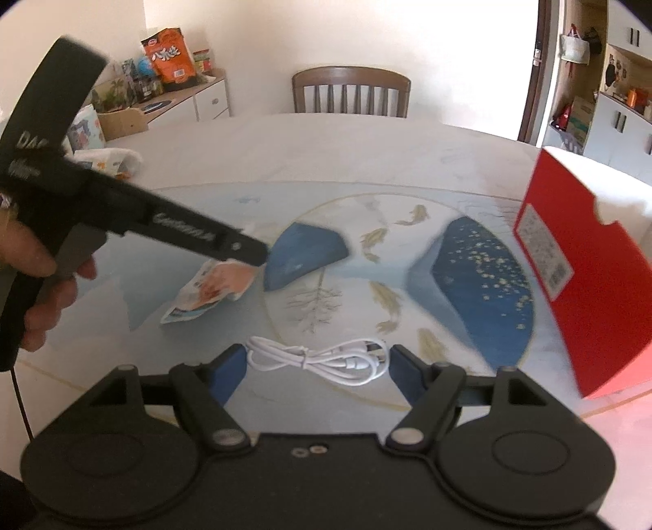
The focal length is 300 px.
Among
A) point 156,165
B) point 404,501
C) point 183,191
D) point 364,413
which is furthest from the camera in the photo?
point 156,165

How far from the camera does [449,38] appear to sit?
0.823 metres

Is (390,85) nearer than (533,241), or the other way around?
(533,241)

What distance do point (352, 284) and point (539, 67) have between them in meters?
3.332

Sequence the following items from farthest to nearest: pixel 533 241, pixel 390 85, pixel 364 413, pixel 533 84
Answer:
1. pixel 533 84
2. pixel 390 85
3. pixel 533 241
4. pixel 364 413

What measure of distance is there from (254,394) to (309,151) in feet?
1.193

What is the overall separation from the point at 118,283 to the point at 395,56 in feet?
3.979

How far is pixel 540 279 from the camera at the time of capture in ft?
0.779

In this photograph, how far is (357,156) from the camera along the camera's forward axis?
414mm

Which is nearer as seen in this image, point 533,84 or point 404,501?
point 404,501

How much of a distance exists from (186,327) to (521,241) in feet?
1.104

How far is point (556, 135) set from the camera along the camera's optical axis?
1.960 m

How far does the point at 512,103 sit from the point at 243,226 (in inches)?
52.80

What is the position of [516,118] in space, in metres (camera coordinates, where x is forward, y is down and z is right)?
(1.005, -0.719, 0.882)

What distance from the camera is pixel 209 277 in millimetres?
229

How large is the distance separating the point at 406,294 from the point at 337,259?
0.226 feet

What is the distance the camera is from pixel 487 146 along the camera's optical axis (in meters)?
0.472

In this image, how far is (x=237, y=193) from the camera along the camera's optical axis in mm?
352

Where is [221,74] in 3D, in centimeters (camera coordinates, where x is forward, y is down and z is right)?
(100.6, -85.2, -40.9)

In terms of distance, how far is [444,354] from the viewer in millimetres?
199

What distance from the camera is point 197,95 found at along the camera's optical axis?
2.735 ft

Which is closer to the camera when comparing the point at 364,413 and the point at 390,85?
the point at 364,413

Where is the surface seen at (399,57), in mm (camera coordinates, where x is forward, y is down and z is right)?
(929, -869, 315)
